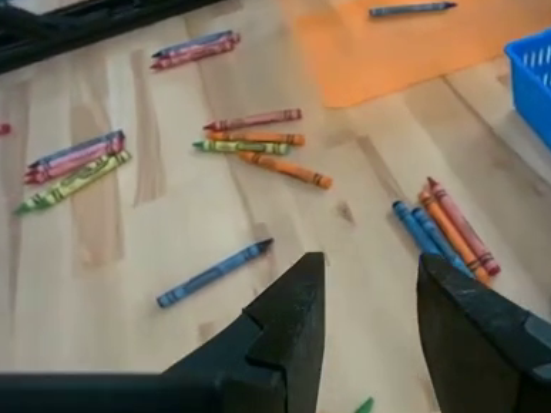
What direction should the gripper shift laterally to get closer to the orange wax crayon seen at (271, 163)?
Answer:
left
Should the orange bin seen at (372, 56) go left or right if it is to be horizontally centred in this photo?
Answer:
left
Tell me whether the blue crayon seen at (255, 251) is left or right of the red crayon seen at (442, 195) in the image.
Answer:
left
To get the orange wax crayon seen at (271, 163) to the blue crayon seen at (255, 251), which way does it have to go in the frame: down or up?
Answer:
down
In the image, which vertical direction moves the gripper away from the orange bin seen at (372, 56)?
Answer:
down
